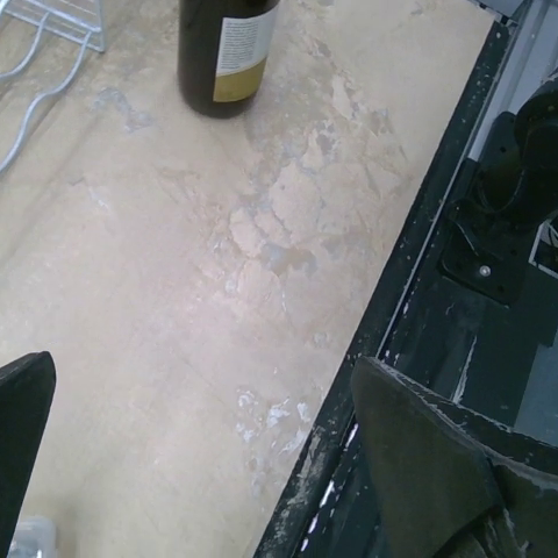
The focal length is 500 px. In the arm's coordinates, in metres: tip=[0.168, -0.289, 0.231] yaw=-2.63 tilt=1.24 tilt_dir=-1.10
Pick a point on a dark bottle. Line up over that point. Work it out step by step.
Dark bottle: at (226, 26)
Going straight down, the gripper lands at: (176, 439)
Gap right in the picture ≈ 0.021 m
Gap up in the picture ≈ 0.278 m
Picture right, in the arm's axes = (cos(yaw), sin(yaw)) = (cos(-2.63), sin(-2.63)) = (-0.872, -0.490)
Picture up, in the arm's axes = (-sin(yaw), cos(yaw)) = (0.490, -0.872)
Move = gap right × picture right + gap up × picture up = 0.021 × (-0.872, -0.490) + 0.278 × (0.490, -0.872) = (0.118, -0.253) m
New position = tip + move = (0.168, -0.289) + (0.118, -0.253) = (0.286, -0.542) m
Distance to move = √(0.118² + (-0.253)²) = 0.279 m
Already lined up (within 0.02 m)? 0.279 ≥ 0.02, so no
